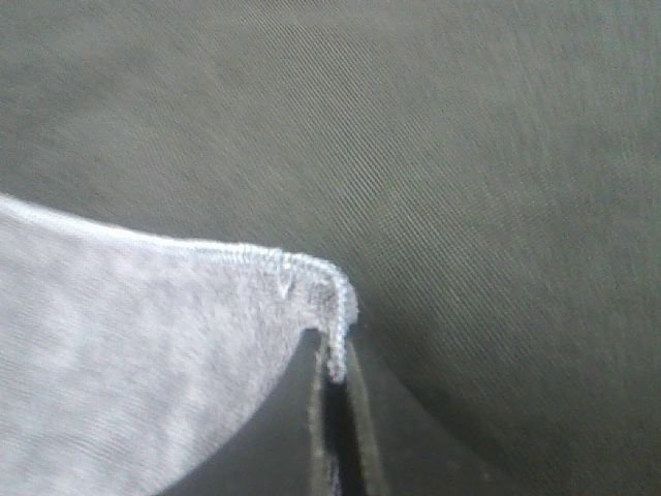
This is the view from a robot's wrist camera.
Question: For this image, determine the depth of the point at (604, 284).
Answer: 18.3cm

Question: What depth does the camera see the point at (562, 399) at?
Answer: 16.5cm

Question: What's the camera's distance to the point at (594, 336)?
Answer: 17.4cm

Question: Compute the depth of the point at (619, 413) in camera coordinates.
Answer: 16.2cm

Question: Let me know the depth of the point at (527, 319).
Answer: 17.9cm

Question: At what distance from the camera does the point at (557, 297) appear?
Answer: 18.2cm

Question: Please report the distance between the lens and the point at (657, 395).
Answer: 16.3cm

